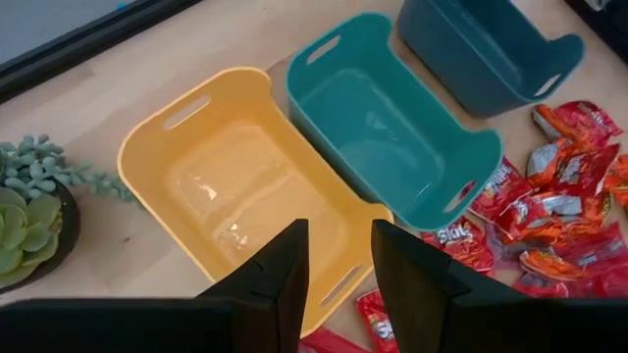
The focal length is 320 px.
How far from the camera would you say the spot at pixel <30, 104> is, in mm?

Approximately 303 mm.

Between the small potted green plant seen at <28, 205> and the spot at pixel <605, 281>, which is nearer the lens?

The small potted green plant seen at <28, 205> is the nearer one.

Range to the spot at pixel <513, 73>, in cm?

Estimated at 42.9 cm.

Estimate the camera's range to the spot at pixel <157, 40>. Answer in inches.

13.6 in.

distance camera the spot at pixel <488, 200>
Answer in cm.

36.3 cm or so.

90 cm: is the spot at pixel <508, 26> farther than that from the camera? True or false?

False.

